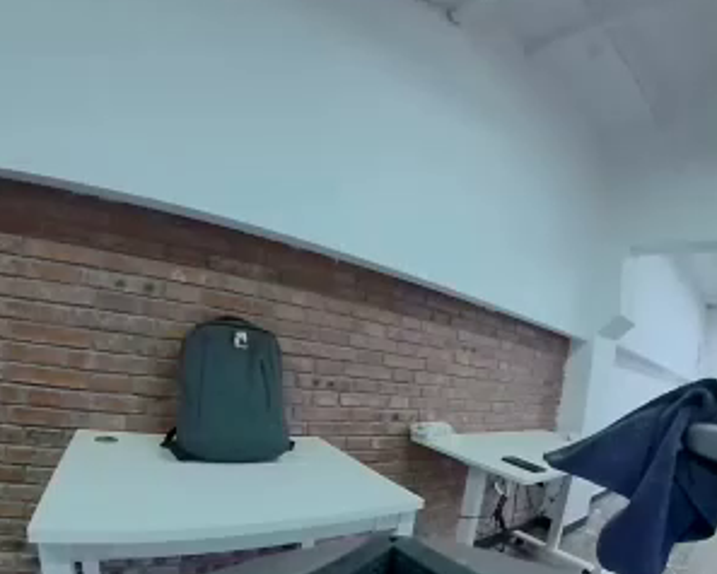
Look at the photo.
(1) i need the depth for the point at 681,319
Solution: 342.4 cm.
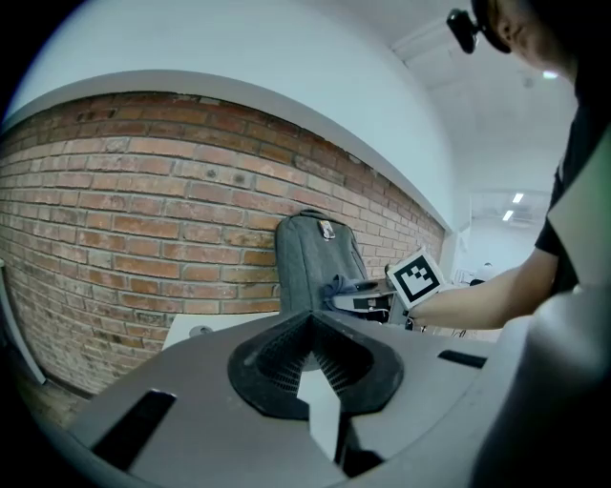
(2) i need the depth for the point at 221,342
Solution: 6.0 cm.
